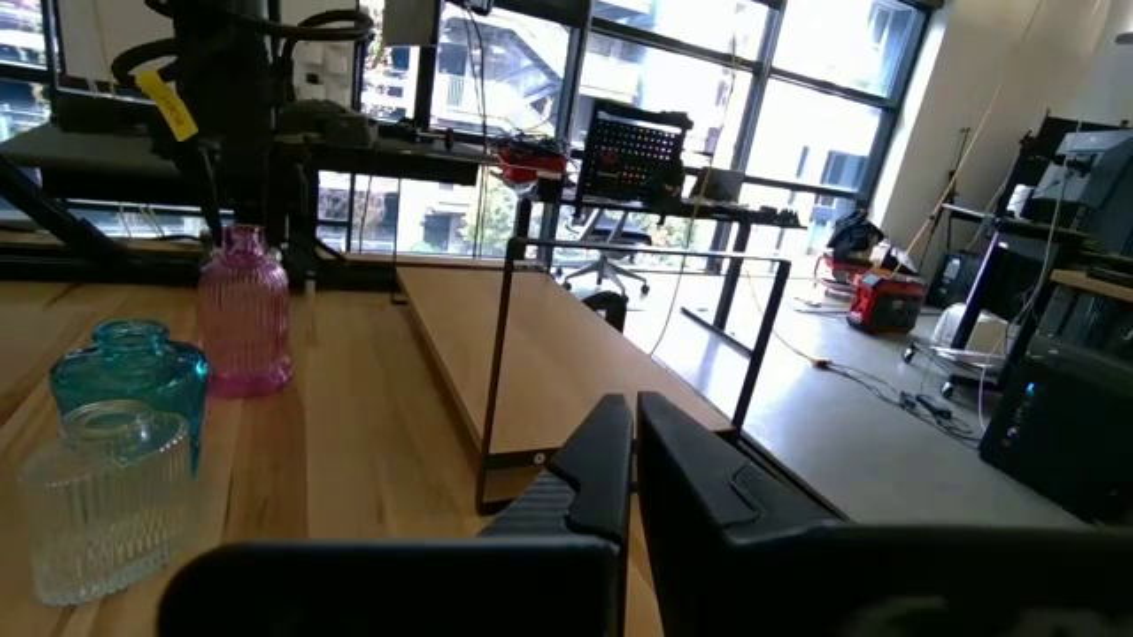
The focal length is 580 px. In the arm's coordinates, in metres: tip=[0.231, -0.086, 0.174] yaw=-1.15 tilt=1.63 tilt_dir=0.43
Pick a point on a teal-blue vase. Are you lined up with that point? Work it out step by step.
Teal-blue vase: pixel (144, 368)
Going straight down, the gripper lands: below the picture
Offset right in the picture ≈ -0.231 m
Offset up in the picture ≈ 0.187 m
Picture right, in the arm's axes = (cos(yaw), sin(yaw)) = (cos(-1.15), sin(-1.15)) = (0.408, -0.913)
Picture up, in the arm's axes = (-sin(yaw), cos(yaw)) = (0.913, 0.408)
Move = offset right × picture right + offset up × picture up = -0.231 × (0.408, -0.913) + 0.187 × (0.913, 0.408) = (0.076, 0.287) m
Target = tip + move = (0.231, -0.086) + (0.076, 0.287) = (0.307, 0.201) m
Length of the move = √(0.076² + 0.287²) = 0.297 m
Lined up (within 0.02 m)? 0.297 ≥ 0.02, so no
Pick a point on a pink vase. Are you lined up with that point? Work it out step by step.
Pink vase: pixel (241, 289)
Going straight down, the gripper lands: below the picture
Offset right in the picture ≈ -0.246 m
Offset up in the picture ≈ 0.309 m
Picture right, in the arm's axes = (cos(yaw), sin(yaw)) = (cos(-1.15), sin(-1.15)) = (0.408, -0.913)
Picture up, in the arm's axes = (-sin(yaw), cos(yaw)) = (0.913, 0.408)
Move = offset right × picture right + offset up × picture up = -0.246 × (0.408, -0.913) + 0.309 × (0.913, 0.408) = (0.182, 0.351) m
Target = tip + move = (0.231, -0.086) + (0.182, 0.351) = (0.413, 0.265) m
Length of the move = √(0.182² + 0.351²) = 0.395 m
Lined up (within 0.02 m)? 0.395 ≥ 0.02, so no
